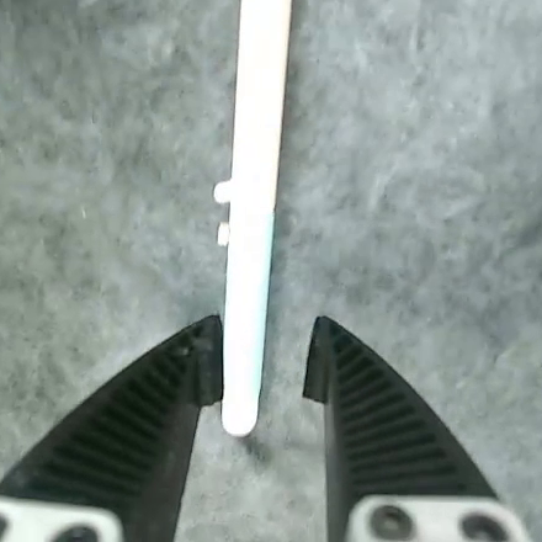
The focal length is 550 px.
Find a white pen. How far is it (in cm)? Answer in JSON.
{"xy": [260, 134], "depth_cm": 14.3}
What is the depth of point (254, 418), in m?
0.175
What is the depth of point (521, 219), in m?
0.160
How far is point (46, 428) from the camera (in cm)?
17.8
